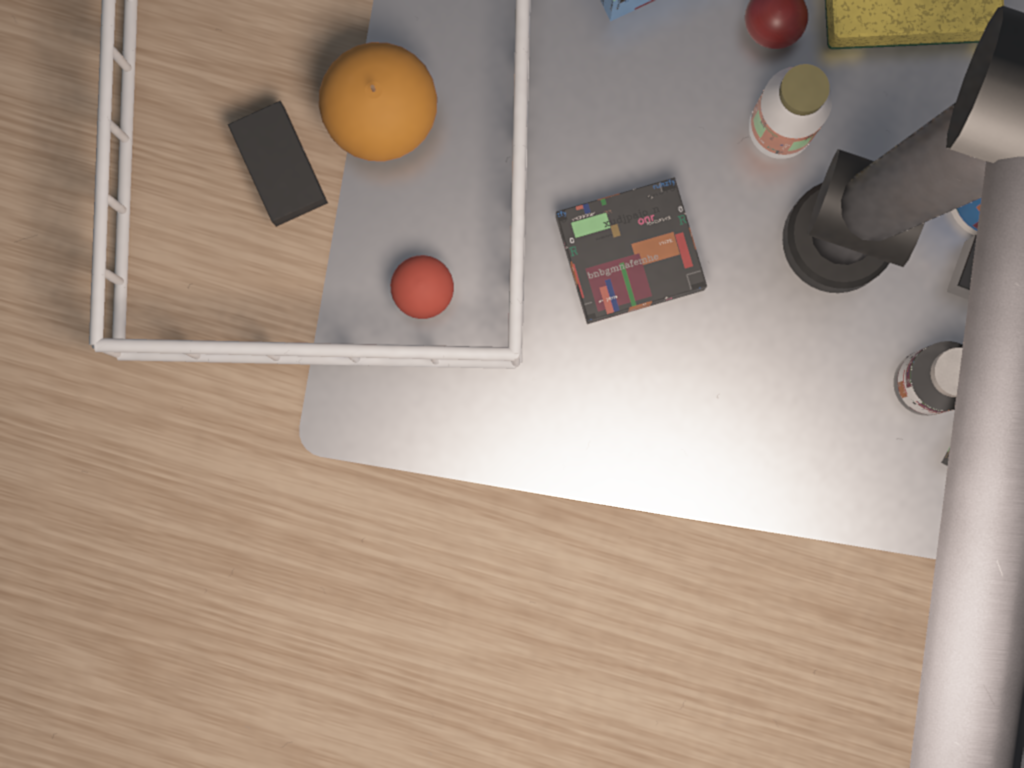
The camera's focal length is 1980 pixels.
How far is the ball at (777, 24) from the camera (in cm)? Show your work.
Physical size ≈ 4.0 cm
Opposite edges: (745, 24), (806, 24)
Size in the image = 806 - 745 = 61 px
Distance from the camera = focal length · physical size / size in the image = 1980 · 4.0 / 61 = 129.8 cm
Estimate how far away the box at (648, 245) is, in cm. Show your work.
Physical size ≈ 8.4 cm
Opposite edges: (570, 268), (691, 233)
Size in the image = √((691 - 570)² + (268 - 233)²) = 126 px
Distance from the camera = focal length · physical size / size in the image = 1980 · 8.4 / 126 = 132.0 cm
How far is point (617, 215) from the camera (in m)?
1.32
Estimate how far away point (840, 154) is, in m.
1.19
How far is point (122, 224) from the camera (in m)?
1.34
